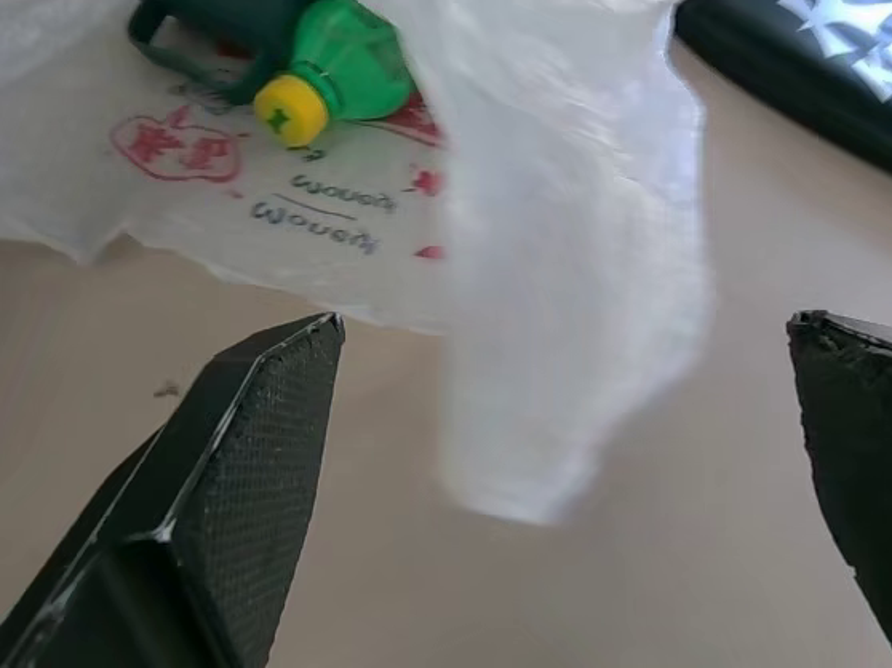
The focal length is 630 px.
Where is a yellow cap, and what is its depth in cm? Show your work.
Location: (291, 111)
Opposite edges: (271, 128), (314, 91)
Size in the image = √((314 − 271)² + (128 − 91)²) = 57 px
Real size ≈ 2.4 cm
Distance = focal length × real size / size in the image = 630 × 2.4 / 57 = 26.5 cm
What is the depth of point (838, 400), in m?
0.086
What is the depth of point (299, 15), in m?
0.275
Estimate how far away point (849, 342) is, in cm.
8.5
